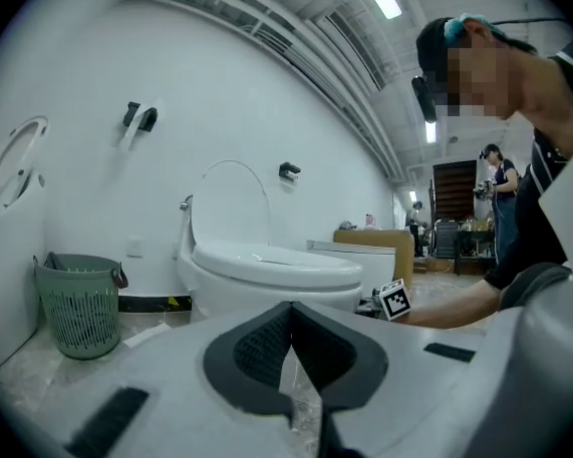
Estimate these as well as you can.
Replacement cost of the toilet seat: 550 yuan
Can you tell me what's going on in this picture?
A gripper's wide-angle camera looks across a large room with a white toilet and a slotted basket by the wall, while a person with a headband leans in on the right and another person stands farther back.
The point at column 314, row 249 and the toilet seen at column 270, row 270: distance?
1019 mm.
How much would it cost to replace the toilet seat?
550 yuan
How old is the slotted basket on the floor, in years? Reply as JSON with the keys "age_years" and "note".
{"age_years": null, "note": "The basket's age can't be told from the photo."}
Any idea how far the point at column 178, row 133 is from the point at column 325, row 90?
2095 mm.
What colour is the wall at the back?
The wall is white.
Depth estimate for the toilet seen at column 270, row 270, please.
192 mm.
